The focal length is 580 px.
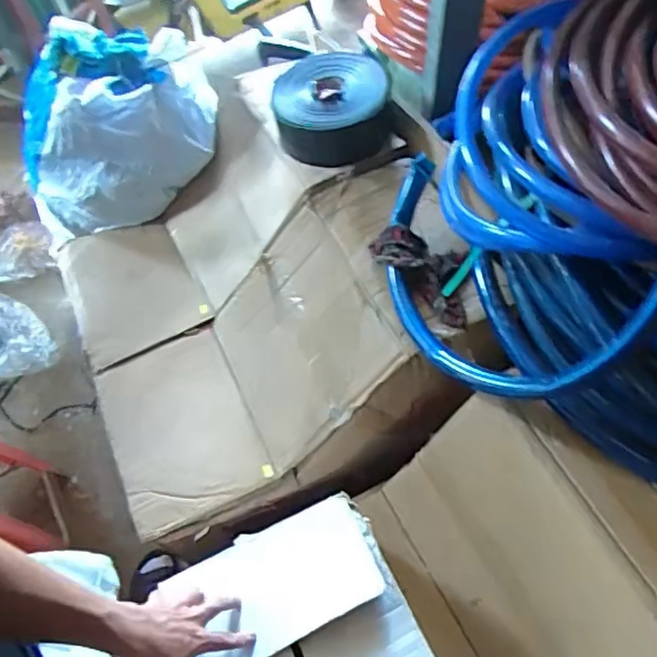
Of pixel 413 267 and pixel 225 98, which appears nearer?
pixel 413 267

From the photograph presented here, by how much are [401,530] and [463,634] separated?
173 mm

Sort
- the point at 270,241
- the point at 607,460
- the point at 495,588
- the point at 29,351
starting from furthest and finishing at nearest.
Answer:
the point at 29,351
the point at 270,241
the point at 495,588
the point at 607,460

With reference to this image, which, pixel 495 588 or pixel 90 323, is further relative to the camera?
pixel 90 323

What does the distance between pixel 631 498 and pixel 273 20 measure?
2.348 metres

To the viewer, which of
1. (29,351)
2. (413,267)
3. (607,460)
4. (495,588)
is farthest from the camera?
(29,351)

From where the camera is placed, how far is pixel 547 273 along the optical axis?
759 mm

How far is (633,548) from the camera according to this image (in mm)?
673

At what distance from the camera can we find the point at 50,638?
1.687 ft

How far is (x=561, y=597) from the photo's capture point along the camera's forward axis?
735mm

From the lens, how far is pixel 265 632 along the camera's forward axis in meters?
0.714

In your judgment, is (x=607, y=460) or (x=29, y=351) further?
(x=29, y=351)

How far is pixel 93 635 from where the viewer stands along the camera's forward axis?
0.530 m

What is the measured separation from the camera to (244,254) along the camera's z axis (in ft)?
3.931

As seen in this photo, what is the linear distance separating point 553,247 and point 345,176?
1.594 feet

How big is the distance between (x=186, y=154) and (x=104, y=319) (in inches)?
15.61

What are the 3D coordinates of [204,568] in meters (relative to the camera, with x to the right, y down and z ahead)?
(-0.164, 0.318, 0.765)

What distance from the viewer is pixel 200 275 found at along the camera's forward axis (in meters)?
1.245

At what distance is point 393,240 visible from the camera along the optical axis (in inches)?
36.73

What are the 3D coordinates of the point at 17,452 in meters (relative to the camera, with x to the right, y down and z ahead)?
(-0.794, 0.316, 1.475)

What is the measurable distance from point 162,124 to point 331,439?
0.735 meters

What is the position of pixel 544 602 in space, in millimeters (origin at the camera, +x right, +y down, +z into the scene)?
(282, 359, 753)

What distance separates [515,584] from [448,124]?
762 mm
